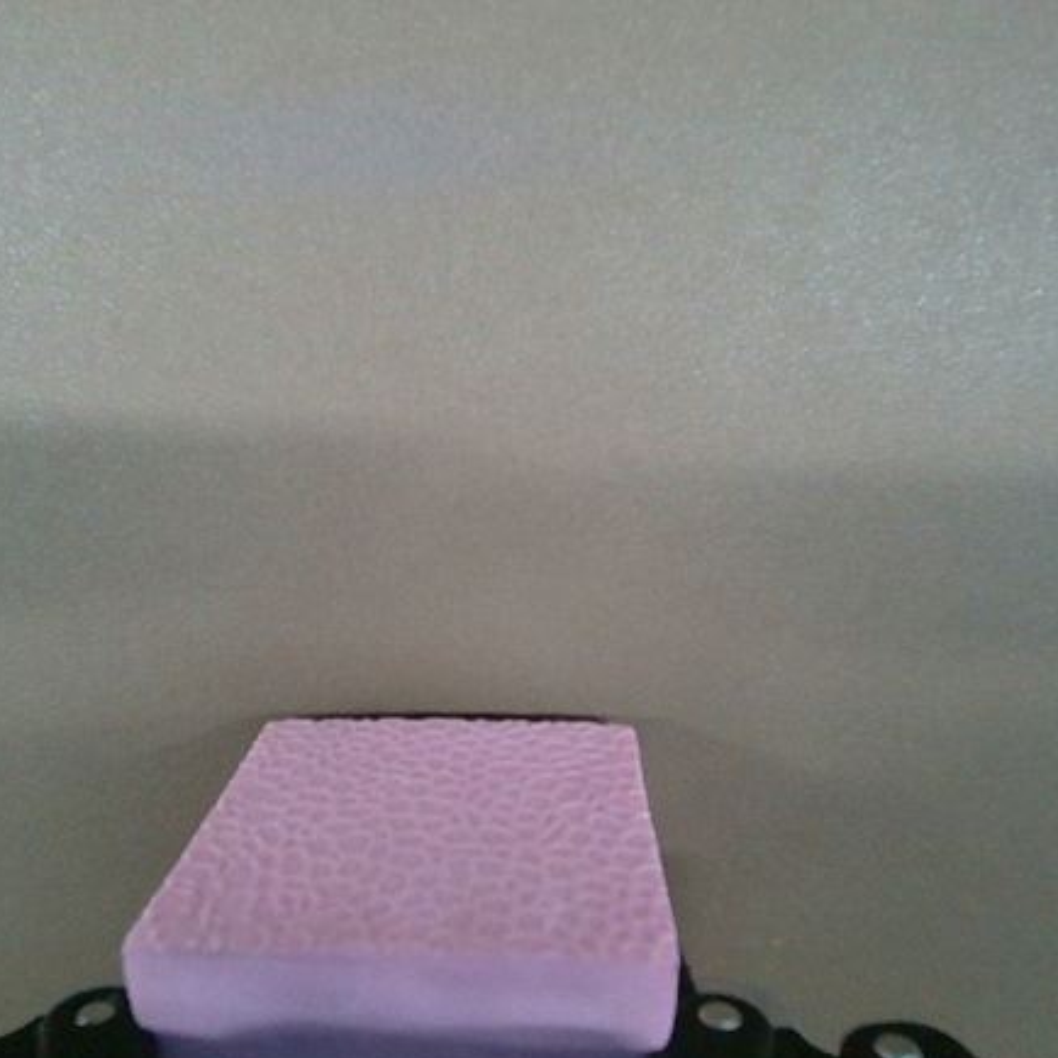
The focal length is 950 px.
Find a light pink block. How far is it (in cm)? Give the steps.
Position in the image: (391, 876)
Endpoints: (171, 873), (663, 887)
Span in pixels = √((663 - 171)² + (887 - 873)²) = 492 px
Actual span ≈ 5.8 cm
Distance = focal length × actual span / span in pixels = 950 × 5.8 / 492 = 11.2 cm
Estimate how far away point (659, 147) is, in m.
0.139
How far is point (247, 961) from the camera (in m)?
0.099
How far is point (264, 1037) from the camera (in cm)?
10.2
